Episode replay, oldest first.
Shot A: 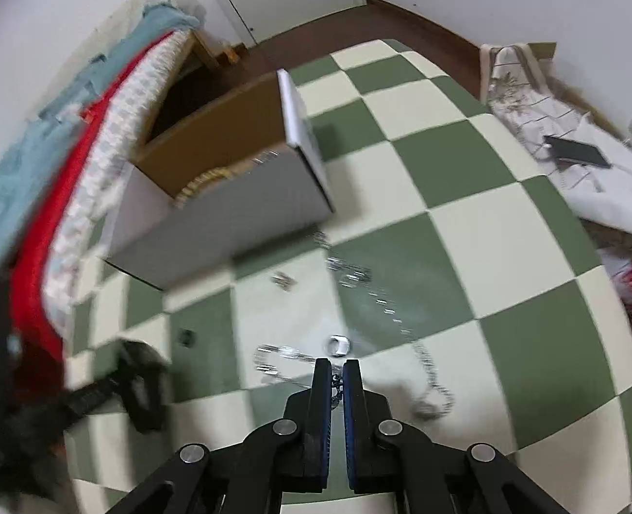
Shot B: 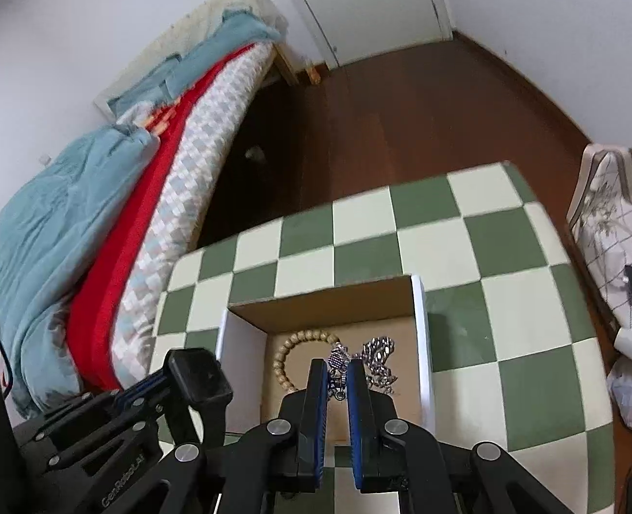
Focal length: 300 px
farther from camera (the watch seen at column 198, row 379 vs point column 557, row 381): Point column 557, row 381
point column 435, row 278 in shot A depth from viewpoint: 17 centimeters
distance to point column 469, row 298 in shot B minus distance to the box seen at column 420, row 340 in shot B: 7 centimeters
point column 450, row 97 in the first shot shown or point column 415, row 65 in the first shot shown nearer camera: Point column 450, row 97 in the first shot shown
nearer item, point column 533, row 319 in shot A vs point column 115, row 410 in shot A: Point column 533, row 319 in shot A
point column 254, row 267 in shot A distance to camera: 23 centimeters
